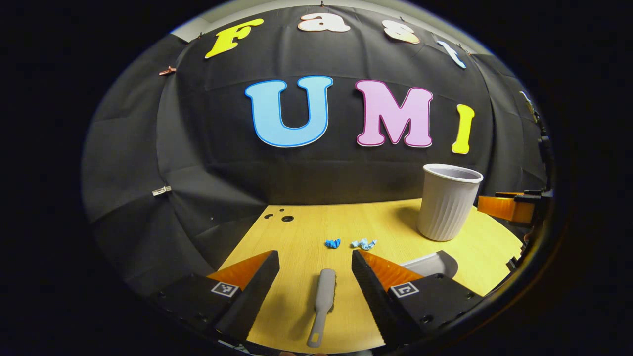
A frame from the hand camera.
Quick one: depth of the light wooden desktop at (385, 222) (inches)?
I'd say 21.8 in.
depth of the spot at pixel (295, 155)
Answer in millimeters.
I'd say 604 mm.
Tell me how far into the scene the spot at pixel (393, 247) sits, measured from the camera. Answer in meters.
I'd estimate 0.416 m.
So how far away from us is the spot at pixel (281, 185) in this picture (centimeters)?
About 66.5 cm.
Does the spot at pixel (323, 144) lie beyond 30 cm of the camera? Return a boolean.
True
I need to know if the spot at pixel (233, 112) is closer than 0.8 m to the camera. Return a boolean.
True
